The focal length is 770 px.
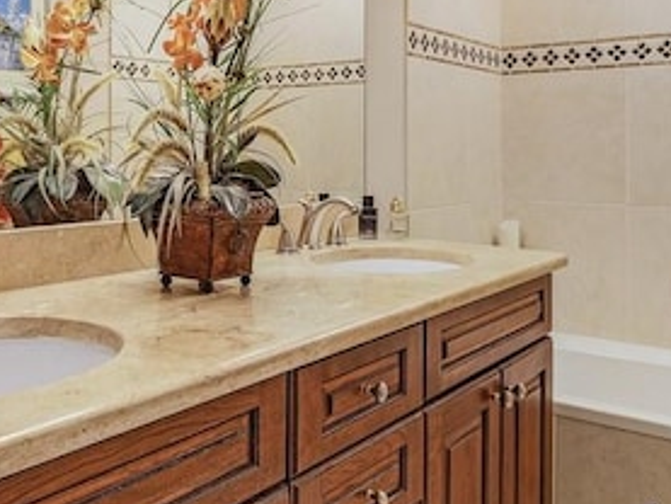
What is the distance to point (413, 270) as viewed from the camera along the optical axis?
1.93 meters

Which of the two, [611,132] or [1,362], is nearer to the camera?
[1,362]

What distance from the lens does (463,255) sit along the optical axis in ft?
6.35

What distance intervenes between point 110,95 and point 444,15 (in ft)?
4.91

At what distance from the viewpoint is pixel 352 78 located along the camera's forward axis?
2.15m

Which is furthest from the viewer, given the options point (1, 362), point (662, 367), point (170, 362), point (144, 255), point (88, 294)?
point (662, 367)

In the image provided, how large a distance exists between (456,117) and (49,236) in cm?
173

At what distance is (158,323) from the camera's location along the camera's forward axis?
111cm

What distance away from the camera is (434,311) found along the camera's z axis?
137 centimetres

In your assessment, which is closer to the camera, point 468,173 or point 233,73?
point 233,73

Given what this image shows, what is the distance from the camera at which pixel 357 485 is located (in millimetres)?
1232

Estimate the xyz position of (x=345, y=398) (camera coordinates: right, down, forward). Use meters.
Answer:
(0.01, 0.21, 1.19)

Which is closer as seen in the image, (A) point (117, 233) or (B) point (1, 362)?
(B) point (1, 362)

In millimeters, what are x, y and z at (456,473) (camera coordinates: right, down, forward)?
(217, 402, 1522)

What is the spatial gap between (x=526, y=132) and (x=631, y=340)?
84 centimetres

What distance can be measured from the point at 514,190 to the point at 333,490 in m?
2.13

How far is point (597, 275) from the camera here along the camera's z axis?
9.75ft

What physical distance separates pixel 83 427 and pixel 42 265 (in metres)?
0.71

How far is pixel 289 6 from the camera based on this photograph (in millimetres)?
1946

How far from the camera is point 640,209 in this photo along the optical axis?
9.35ft

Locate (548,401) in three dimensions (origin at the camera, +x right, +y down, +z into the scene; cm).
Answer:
(50, 34, 196)

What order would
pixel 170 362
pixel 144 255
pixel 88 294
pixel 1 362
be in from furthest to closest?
pixel 144 255, pixel 88 294, pixel 1 362, pixel 170 362

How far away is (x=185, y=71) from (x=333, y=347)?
63 centimetres
